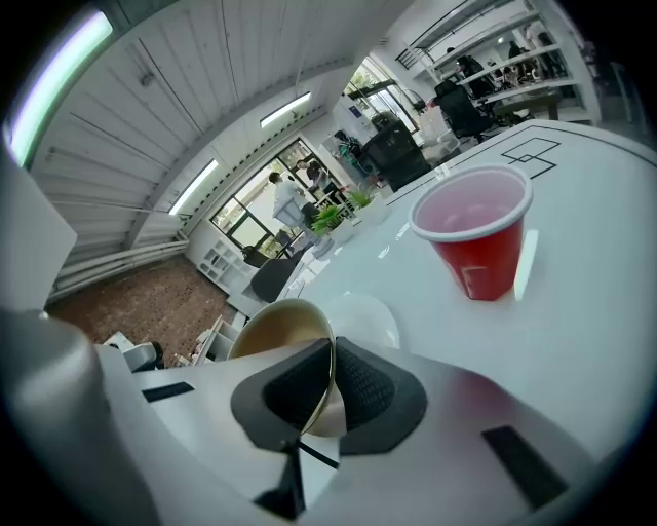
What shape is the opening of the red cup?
The opening of the red cup is round.
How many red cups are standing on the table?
One
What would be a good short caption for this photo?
Robot gripper holding a cup in an office
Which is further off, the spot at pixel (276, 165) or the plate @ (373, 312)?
spot at pixel (276, 165)
